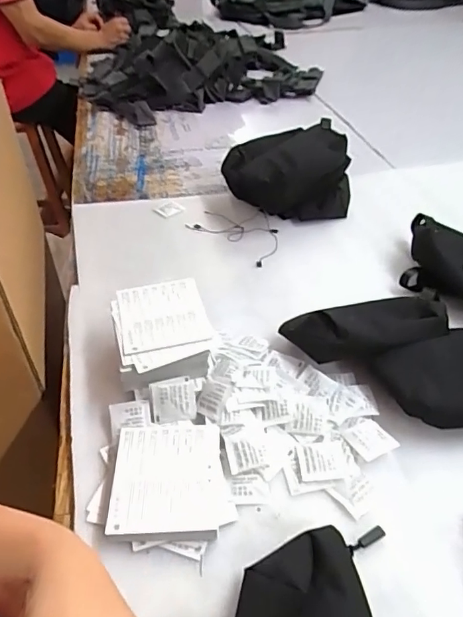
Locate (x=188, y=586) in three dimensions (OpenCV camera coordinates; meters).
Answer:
(-0.033, 0.216, 0.377)

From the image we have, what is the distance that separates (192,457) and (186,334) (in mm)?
128

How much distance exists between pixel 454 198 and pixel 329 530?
2.803ft

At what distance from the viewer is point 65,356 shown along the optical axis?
0.576 m

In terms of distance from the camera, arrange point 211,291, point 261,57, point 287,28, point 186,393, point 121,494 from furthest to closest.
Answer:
point 287,28
point 261,57
point 211,291
point 186,393
point 121,494

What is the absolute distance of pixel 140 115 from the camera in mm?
1127

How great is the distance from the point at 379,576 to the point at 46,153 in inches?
72.97

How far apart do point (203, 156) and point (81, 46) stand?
1.170 m

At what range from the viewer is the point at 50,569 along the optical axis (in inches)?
9.24

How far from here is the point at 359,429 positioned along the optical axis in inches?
18.76

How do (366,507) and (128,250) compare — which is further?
(128,250)

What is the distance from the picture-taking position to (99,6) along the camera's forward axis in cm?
229.4

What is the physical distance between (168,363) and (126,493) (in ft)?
0.420

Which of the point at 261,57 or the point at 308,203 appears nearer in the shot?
the point at 308,203

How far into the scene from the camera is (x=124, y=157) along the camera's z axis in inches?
40.02

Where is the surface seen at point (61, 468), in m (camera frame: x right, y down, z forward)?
(-0.163, 0.153, 0.464)

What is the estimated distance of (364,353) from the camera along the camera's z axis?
0.504 metres

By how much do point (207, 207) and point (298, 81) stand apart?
841mm

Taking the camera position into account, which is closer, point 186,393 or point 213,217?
point 186,393

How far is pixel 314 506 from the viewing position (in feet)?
1.390

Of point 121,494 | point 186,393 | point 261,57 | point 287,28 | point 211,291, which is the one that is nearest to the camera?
point 121,494

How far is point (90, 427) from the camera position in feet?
1.589

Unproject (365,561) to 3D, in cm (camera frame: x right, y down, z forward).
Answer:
(10.7, 20.3, 38.8)
